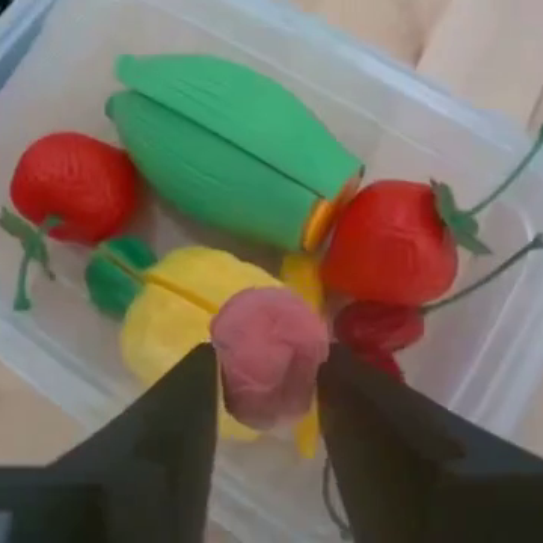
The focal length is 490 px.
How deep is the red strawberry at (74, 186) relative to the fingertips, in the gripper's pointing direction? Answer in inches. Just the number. 2.3
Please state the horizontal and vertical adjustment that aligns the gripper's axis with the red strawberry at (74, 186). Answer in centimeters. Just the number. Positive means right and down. -5.9, -2.8
